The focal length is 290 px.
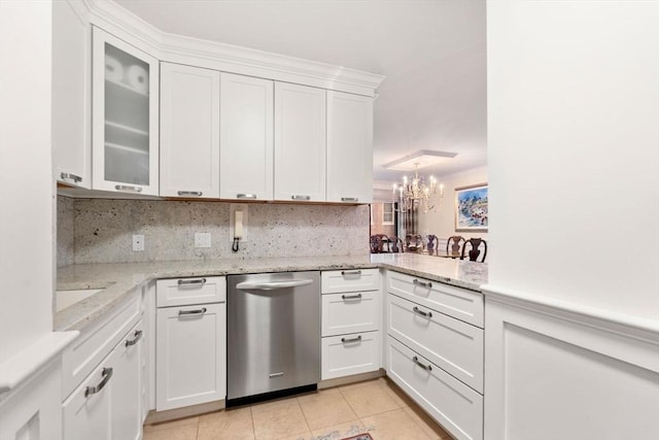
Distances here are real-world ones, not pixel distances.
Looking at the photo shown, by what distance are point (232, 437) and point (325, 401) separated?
62 cm

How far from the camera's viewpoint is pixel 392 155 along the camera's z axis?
532 centimetres

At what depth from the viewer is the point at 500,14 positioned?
1188 millimetres

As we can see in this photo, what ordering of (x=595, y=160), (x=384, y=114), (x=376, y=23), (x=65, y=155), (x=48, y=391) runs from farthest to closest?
1. (x=384, y=114)
2. (x=376, y=23)
3. (x=65, y=155)
4. (x=595, y=160)
5. (x=48, y=391)

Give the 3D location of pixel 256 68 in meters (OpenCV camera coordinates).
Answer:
(-0.54, -1.13, 2.15)

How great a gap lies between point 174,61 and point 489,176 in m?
2.09

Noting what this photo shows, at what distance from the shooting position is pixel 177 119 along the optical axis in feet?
6.48

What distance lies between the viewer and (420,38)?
191cm

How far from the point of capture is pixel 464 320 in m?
1.40

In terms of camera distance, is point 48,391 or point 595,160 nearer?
point 48,391

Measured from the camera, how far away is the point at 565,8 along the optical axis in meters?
0.96

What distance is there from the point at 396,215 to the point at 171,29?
798 cm

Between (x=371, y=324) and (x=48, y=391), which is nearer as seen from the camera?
(x=48, y=391)

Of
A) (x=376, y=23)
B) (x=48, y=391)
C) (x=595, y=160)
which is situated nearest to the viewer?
(x=48, y=391)

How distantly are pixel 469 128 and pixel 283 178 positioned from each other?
9.50 feet

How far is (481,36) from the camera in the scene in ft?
6.19

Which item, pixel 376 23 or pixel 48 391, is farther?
pixel 376 23

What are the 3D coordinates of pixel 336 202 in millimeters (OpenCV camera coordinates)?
(56, -146, 2402)

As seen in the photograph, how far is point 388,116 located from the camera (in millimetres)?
3486

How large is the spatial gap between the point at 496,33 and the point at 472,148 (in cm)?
413

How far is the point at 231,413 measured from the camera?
1803 millimetres

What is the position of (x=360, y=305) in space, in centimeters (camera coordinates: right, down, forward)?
(23, 62, 211)

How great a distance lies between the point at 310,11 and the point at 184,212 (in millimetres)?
1631
